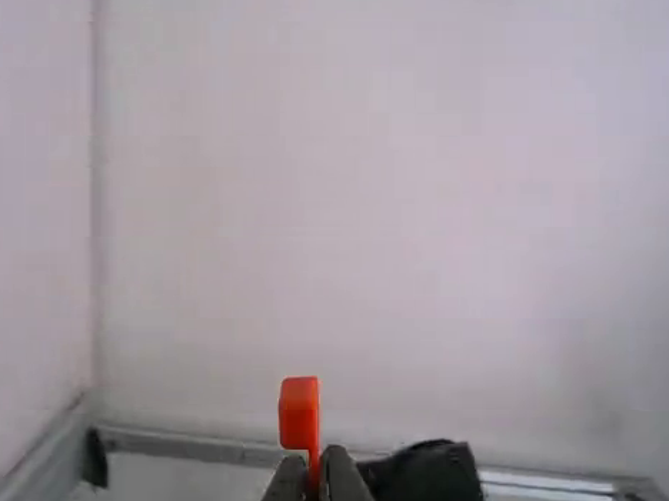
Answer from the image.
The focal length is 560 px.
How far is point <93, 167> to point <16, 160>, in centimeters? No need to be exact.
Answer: About 23 centimeters apart.
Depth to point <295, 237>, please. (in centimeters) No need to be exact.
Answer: Point <295, 237> sits about 92 centimeters away.
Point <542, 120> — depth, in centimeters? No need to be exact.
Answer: The camera is 89 centimeters from point <542, 120>.
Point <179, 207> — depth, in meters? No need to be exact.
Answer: Close to 0.90 meters.
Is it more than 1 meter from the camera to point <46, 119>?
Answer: nope
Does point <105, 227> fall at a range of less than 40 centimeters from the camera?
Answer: nope
